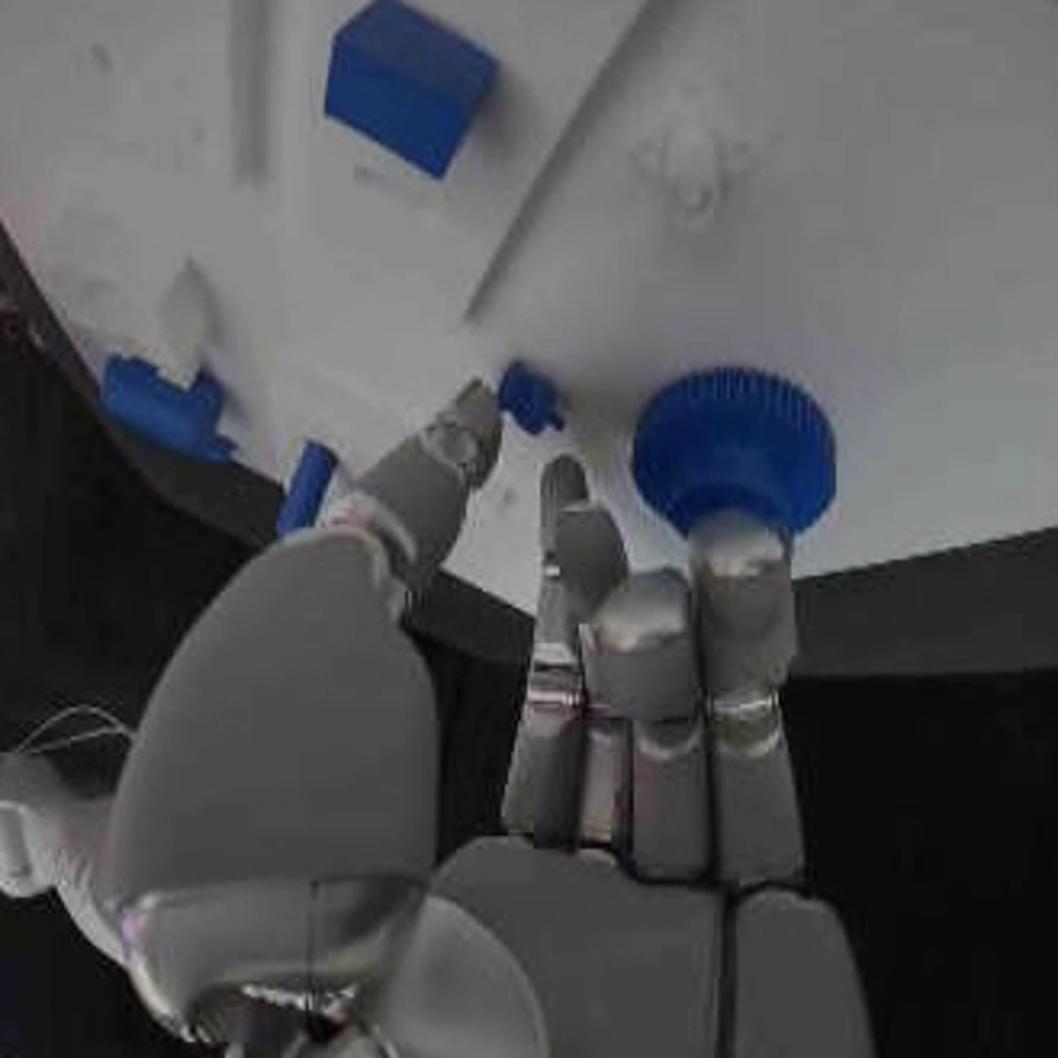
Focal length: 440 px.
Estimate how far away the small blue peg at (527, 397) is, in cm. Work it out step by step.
True size ~ 2.0 cm
Edges: (504, 374), (559, 429)
Apparent size = sqrt((559 - 504)**2 + (429 - 374)**2) = 78 px
Distance = focal length * true size / apparent size = 440 * 2.0 / 78 = 11.3 cm
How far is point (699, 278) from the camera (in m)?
0.079
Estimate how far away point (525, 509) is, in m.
0.202
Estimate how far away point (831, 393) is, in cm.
8.6
